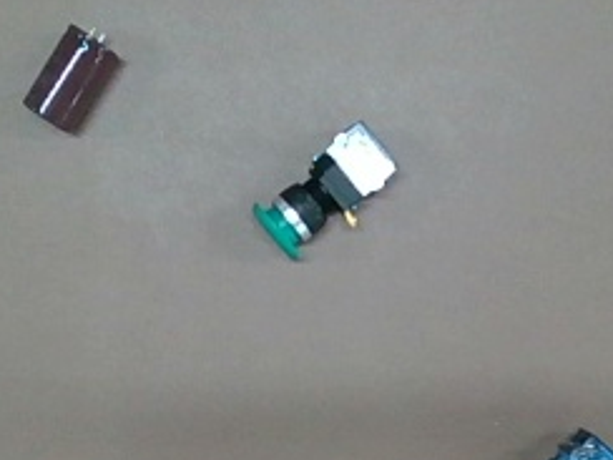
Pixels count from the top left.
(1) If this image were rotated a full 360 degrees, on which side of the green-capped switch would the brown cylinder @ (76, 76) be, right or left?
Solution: Left
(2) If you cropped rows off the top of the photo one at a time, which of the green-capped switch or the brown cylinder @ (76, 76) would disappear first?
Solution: The brown cylinder
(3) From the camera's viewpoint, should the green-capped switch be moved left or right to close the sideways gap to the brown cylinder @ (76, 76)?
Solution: Left
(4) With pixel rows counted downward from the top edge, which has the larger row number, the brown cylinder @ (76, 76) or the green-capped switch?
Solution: The green-capped switch
